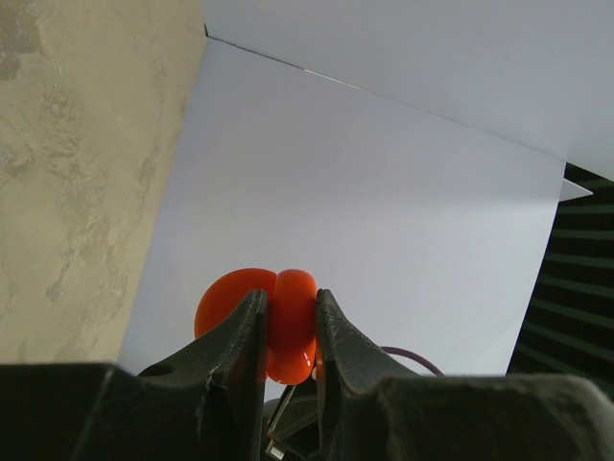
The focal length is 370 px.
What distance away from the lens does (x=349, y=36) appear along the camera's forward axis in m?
0.663

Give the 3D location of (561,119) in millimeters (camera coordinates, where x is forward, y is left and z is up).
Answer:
(758, -513, 234)

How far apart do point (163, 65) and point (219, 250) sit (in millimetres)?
371

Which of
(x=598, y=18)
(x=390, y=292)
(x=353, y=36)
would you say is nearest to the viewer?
(x=598, y=18)

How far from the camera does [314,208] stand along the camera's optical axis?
0.820 metres

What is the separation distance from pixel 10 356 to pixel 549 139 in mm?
1027

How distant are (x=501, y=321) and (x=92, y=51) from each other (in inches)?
38.61

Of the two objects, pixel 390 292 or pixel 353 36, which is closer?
pixel 353 36

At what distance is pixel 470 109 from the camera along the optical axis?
810 millimetres

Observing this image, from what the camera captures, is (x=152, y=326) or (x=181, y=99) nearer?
(x=181, y=99)

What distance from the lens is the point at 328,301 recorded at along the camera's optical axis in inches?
5.02

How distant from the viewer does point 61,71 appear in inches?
11.06

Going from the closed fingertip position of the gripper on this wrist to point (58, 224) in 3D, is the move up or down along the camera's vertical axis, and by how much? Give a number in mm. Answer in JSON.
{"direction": "up", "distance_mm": 33}

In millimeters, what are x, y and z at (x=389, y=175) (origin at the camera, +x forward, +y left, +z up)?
(860, -177, 135)

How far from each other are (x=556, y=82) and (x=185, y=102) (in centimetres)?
67.0

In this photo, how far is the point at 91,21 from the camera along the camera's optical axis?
0.993ft

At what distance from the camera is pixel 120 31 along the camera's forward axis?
358 millimetres

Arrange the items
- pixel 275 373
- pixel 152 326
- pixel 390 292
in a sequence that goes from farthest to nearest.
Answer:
pixel 390 292, pixel 152 326, pixel 275 373

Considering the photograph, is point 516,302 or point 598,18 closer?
point 598,18

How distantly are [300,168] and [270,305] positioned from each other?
702 mm

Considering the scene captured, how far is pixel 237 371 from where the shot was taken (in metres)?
0.084

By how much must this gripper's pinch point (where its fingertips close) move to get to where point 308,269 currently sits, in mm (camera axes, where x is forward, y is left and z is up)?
(668, 0, -53)

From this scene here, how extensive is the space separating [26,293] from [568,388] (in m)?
0.390

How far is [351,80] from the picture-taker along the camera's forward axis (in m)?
0.817

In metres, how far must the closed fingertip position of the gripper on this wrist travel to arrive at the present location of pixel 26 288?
0.288

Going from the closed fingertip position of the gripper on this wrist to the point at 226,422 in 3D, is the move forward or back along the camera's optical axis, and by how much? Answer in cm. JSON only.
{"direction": "back", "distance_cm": 7.3}

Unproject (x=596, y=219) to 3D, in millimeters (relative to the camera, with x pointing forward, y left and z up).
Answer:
(2013, -1552, 78)
